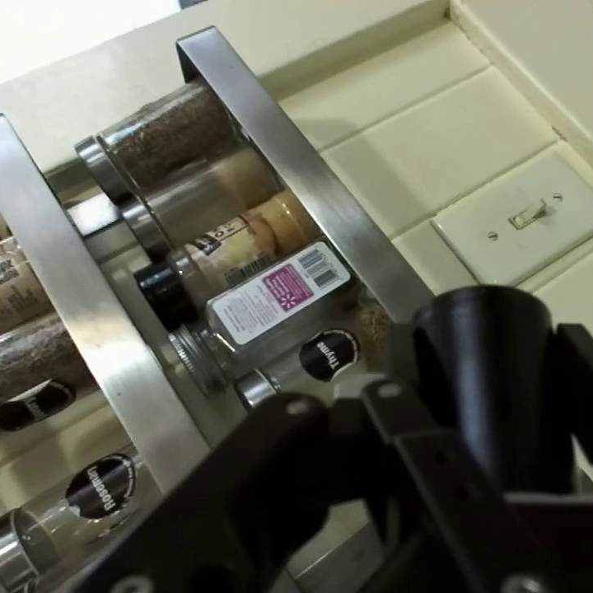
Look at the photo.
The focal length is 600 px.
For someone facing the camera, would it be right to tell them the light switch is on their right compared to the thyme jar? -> no
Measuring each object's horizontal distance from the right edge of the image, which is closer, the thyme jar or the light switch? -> the light switch
